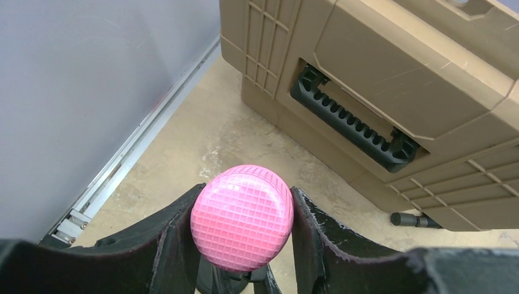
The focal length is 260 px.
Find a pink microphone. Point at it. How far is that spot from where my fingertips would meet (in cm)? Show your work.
Where the fingertips would meet: at (249, 192), depth ≈ 14.8 cm
Pink microphone: at (240, 231), depth ≈ 10.3 cm
Forward = object depth - fingertip depth = 10.3 - 14.8 = -4.5 cm
Right of the fingertips ≈ -0.1 cm
Down from the fingertips ≈ 0.8 cm
Distance = sqrt(forward^2 + right^2 + down^2) = sqrt((-4.5)^2 + (-0.1)^2 + 0.8^2) = 4.6 cm
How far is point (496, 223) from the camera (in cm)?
27.9
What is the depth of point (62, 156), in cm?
42.6
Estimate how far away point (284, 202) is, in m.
0.108
